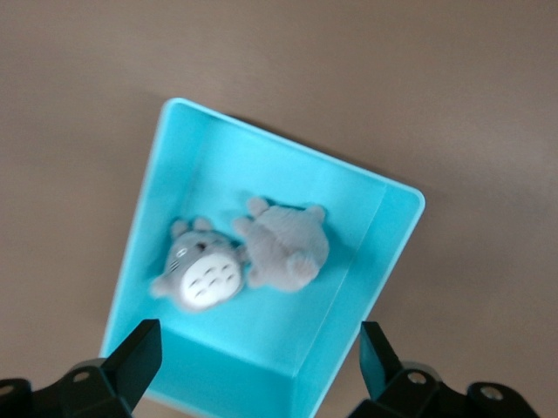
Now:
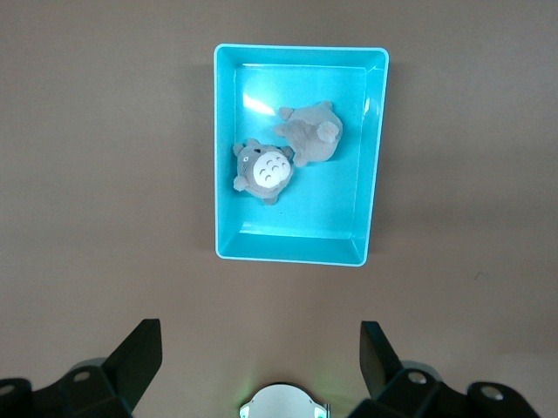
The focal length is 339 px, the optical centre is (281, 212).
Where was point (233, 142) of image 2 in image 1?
[178, 213]
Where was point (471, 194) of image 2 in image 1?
[464, 378]
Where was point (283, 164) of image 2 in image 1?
[230, 277]
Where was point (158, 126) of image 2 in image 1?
[83, 157]
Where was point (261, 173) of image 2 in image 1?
[192, 286]
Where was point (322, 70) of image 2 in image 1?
[327, 162]
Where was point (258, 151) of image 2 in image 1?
[202, 247]
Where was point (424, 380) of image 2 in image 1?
on the gripper
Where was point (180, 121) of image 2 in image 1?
[116, 161]
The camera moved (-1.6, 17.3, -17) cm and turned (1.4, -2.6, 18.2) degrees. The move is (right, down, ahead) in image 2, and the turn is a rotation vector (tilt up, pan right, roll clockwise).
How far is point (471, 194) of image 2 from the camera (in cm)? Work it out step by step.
Match in image 1: (464, 378)
Lens distortion: small
Corrected for the turn = (464, 378) rotated by (-1.4, 2.6, -18.2) degrees = (533, 322)
Parallax in y = 322 - 194 = 128 px
Pixels from centre = 322 - 212 = 110 px
Depth = (focal length × move down - pixels from centre × move ahead) / parallax = (339 × 17.3 - 110 × (-17)) / 128 = (5864.7 - (-1870)) / 128 = 7734.7 / 128 = 60.4 cm
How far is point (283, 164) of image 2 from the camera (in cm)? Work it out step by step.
Match in image 1: (230, 277)
Lens distortion: small
Corrected for the turn = (230, 277) rotated by (-1.4, 2.6, -18.2) degrees = (269, 295)
Parallax in y = 295 - 164 = 131 px
Pixels from centre = 295 - 212 = 83 px
Depth = (focal length × move down - pixels from centre × move ahead) / parallax = (339 × 17.3 - 83 × (-17)) / 131 = (5864.7 - (-1411)) / 131 = 7275.7 / 131 = 55.5 cm
